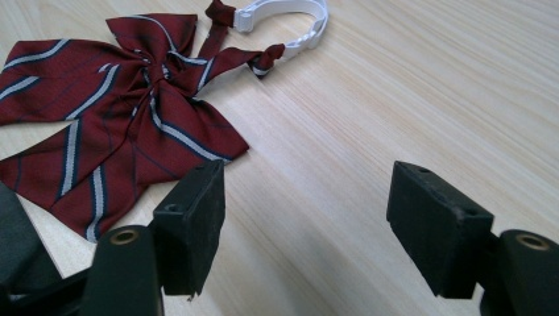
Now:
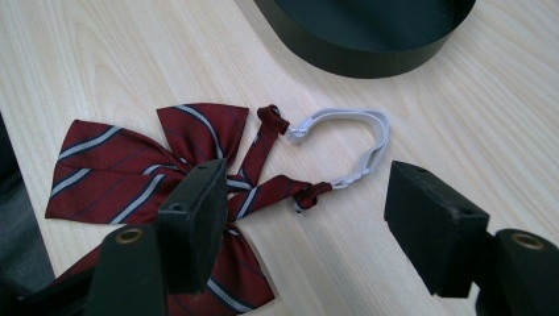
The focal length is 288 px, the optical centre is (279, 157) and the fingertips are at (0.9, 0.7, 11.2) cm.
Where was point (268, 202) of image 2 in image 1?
[225, 68]
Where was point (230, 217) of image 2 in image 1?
[191, 89]
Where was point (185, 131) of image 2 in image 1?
[136, 32]
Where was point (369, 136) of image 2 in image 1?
[312, 21]
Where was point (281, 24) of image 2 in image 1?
out of view
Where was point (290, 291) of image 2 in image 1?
[264, 145]
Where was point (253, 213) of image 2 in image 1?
[213, 80]
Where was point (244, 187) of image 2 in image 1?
[201, 63]
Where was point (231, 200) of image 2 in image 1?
[189, 73]
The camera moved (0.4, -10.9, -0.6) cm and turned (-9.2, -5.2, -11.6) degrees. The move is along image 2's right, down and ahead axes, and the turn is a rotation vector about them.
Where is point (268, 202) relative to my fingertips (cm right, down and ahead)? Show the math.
Match in image 1: (225, 68)
Lens distortion: small
With the camera's turn undone = (225, 68) rotated by (9.2, 5.2, 11.6) degrees = (274, 9)
Disparity in y = 9 - 202 = -193 px
Pixels from centre = 9 - 157 = -148 px
Depth = (focal length * move down - pixels from centre * move ahead) / disparity = (288 * (-10.9) - (-148) * (-0.6)) / (-193) = (-3139.2 - 88.8) / (-193) = -3228 / (-193) = 16.7 cm
Right of the camera = (x - centre x) * depth / focal length = (268 - 279) * 16.7 / 288 = -0.6 cm
Down from the camera = (y - centre y) * depth / focal length = (202 - 157) * 16.7 / 288 = 2.6 cm
Offset = (right, down, depth) - fingertips = (-0.6, 2.6, 16.7) - (0.9, 0.7, 11.2) = (-1.5, 1.9, 5.5) cm
Between the fingers? no
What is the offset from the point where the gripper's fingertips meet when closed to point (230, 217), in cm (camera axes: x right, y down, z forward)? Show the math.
Match in image 1: (191, 89)
Lens distortion: small
With the camera's turn undone = (191, 89) rotated by (9.2, 5.2, 11.6) degrees = (235, 26)
Disparity in y = 26 - 217 = -191 px
Pixels from centre = 26 - 157 = -131 px
Depth = (focal length * move down - pixels from centre * move ahead) / disparity = (288 * (-10.9) - (-131) * (-0.6)) / (-191) = (-3139.2 - 78.6) / (-191) = -3217.8 / (-191) = 16.8 cm
Right of the camera = (x - centre x) * depth / focal length = (230 - 279) * 16.8 / 288 = -2.9 cm
Down from the camera = (y - centre y) * depth / focal length = (217 - 157) * 16.8 / 288 = 3.5 cm
Offset = (right, down, depth) - fingertips = (-2.9, 3.5, 16.8) - (0.9, 0.7, 11.2) = (-3.8, 2.8, 5.6) cm
Between the fingers? no
